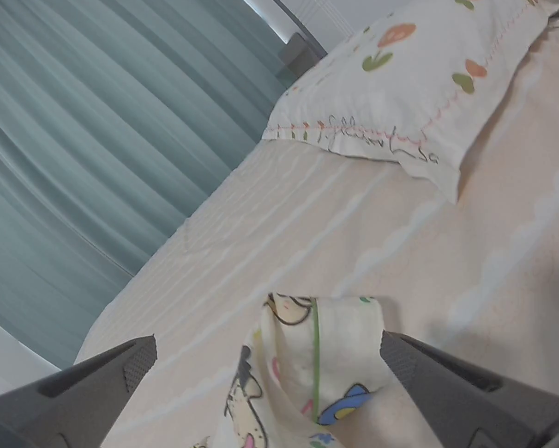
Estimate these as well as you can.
[INFO] range to the spot at pixel (164,309) (meters): 0.450
[INFO] the spot at pixel (452,150) camera depth (meters): 0.142
[INFO] deeper object, the spot at pixel (221,295) vs the spot at pixel (380,299): spot at pixel (221,295)
[INFO] the spot at pixel (380,301) depth (from camera) (meters): 0.151
[INFO] est. distance the spot at pixel (54,120) to the spot at pixel (164,309) (meters): 1.368
[INFO] the spot at pixel (126,245) z-depth (meters): 1.311
[INFO] estimated depth of the spot at pixel (54,120) (meters): 0.940
